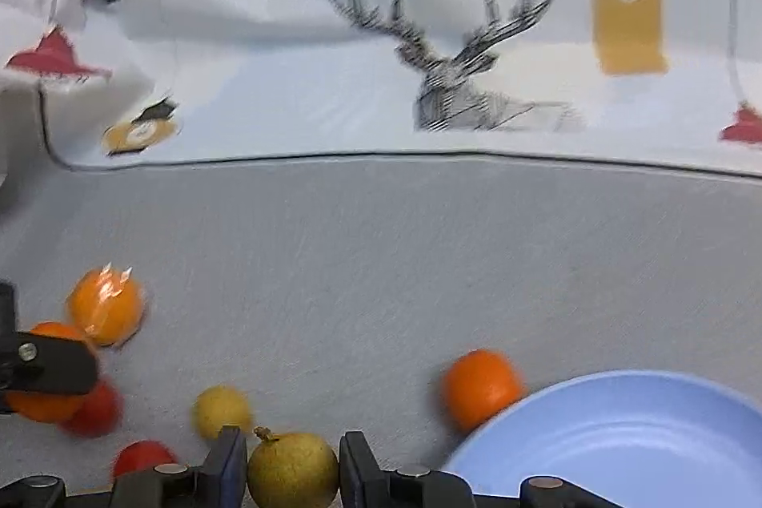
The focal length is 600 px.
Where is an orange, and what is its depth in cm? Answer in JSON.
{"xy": [479, 386], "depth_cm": 23.9}
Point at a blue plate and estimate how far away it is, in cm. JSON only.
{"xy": [679, 451], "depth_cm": 21.5}
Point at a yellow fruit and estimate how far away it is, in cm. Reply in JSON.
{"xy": [292, 473], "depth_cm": 12.6}
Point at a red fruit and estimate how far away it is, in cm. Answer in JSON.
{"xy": [101, 418], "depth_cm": 26.8}
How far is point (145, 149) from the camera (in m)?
0.43
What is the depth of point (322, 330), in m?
0.30
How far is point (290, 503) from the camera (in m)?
0.12
